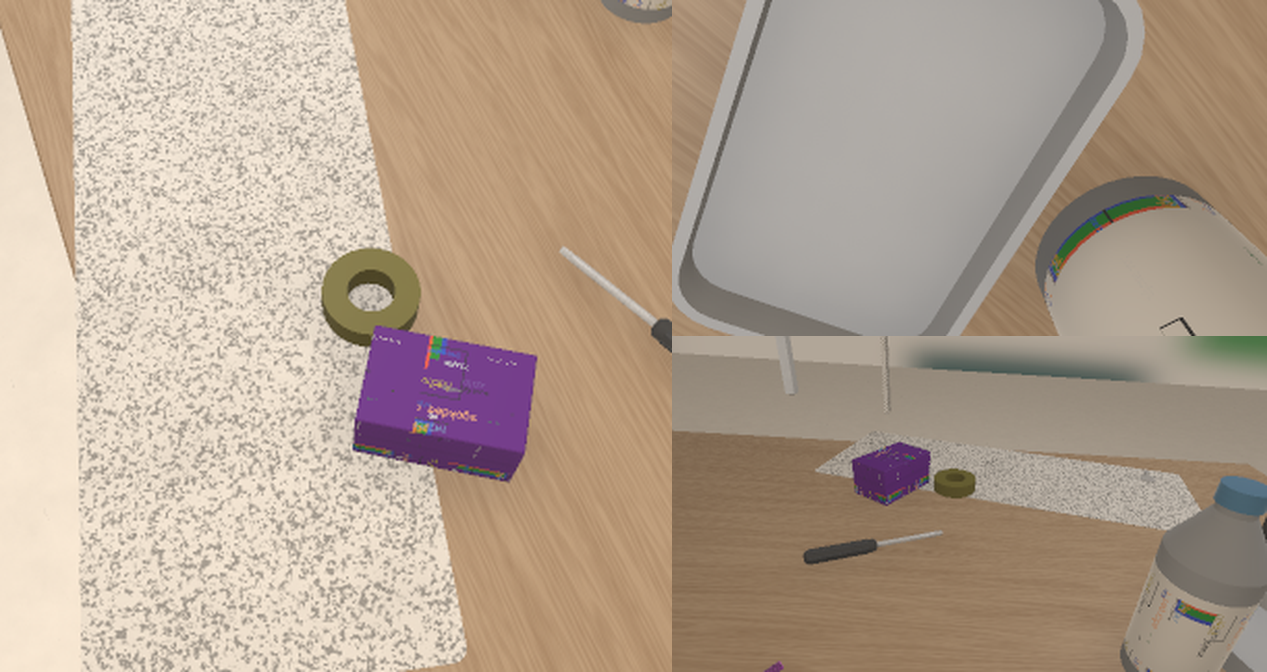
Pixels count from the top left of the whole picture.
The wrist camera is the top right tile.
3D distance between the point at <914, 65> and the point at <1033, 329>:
125 millimeters
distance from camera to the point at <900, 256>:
217 millimeters
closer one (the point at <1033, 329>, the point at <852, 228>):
the point at <852, 228>
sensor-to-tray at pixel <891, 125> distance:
195 millimeters
